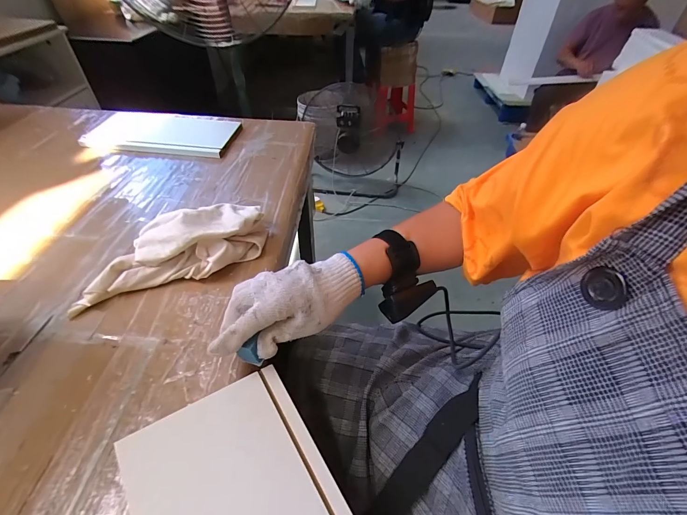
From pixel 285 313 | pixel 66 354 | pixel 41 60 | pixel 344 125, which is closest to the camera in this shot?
pixel 285 313

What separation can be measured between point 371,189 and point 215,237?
1771 millimetres

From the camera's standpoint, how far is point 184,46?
1446 mm

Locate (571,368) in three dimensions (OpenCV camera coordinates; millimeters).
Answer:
(130, 64, 183)

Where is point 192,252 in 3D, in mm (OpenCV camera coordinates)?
(-202, -7, 427)

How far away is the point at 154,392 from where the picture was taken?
0.33 metres

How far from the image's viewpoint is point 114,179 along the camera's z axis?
23.92 inches

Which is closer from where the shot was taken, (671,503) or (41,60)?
(671,503)

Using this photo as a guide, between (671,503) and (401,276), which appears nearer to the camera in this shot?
(671,503)

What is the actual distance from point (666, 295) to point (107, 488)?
410 mm

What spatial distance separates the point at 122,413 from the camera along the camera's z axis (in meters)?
0.31

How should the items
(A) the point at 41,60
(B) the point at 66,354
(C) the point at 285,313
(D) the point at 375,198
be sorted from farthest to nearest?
(D) the point at 375,198
(A) the point at 41,60
(B) the point at 66,354
(C) the point at 285,313

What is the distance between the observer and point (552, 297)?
0.680 feet

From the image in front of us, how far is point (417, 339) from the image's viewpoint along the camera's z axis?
467mm

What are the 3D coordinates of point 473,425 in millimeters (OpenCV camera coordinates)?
(127, 165, 314)

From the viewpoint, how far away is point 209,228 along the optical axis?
0.42 meters

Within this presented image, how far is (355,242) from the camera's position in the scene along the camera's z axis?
1.82 m

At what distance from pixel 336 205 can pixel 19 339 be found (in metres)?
1.73

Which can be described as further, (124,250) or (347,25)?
(347,25)

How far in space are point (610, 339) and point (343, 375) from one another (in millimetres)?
327

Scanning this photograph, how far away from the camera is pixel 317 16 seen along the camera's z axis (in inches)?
80.24

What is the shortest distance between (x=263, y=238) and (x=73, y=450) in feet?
0.98

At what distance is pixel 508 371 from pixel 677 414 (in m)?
0.09
